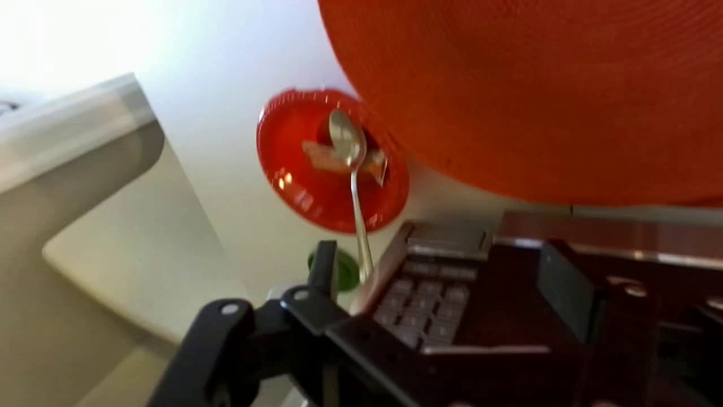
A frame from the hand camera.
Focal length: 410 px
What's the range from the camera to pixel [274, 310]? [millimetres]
119 millimetres.

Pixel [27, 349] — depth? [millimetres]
875 millimetres.

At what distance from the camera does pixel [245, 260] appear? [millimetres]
594 millimetres.

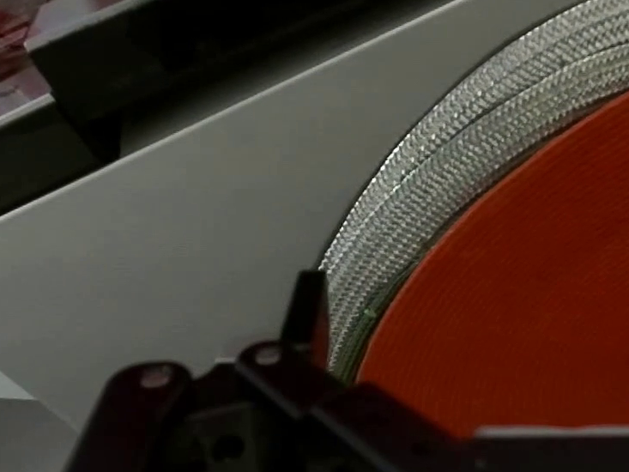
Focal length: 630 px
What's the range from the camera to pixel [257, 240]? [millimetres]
261 millimetres.

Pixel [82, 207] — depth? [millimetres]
237 millimetres.

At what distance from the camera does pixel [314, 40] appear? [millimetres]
224 millimetres.

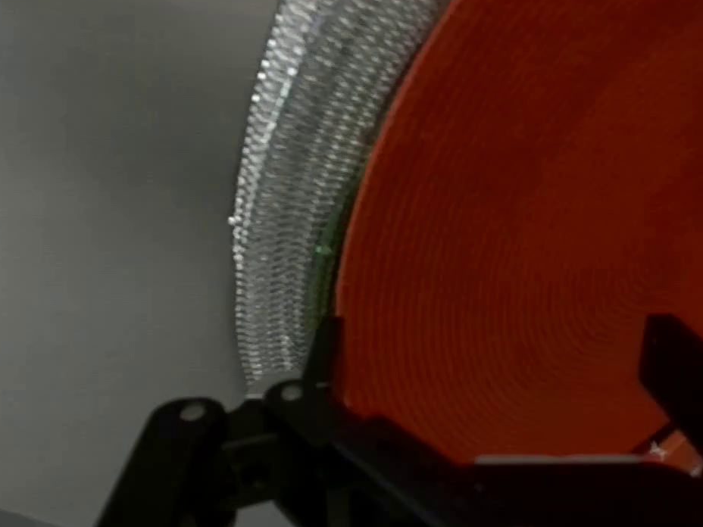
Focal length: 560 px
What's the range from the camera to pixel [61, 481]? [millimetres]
212 millimetres.

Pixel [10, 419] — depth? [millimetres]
191 millimetres.

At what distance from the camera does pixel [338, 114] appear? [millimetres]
168 millimetres.

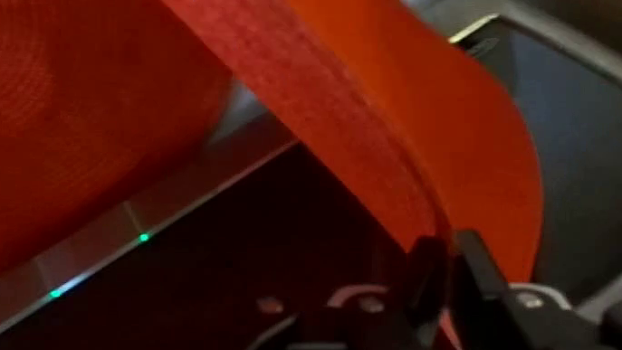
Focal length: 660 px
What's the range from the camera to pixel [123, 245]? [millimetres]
401 millimetres.

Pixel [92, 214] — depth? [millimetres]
437 millimetres.

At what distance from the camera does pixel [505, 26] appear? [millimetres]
424 millimetres.

